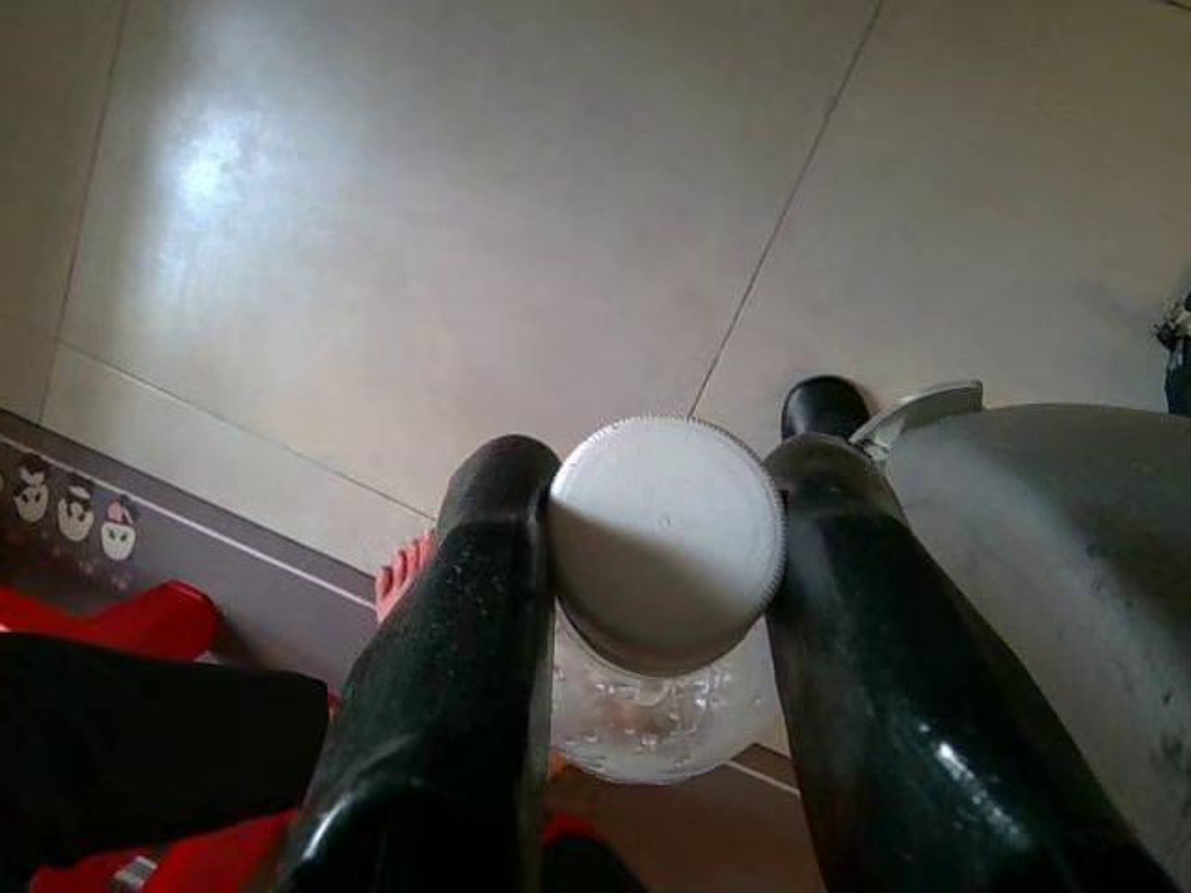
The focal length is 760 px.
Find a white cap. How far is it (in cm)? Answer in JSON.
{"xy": [667, 531], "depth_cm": 8.1}
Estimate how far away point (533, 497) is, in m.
0.081
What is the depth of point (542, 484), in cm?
8.6
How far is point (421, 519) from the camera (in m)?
0.706
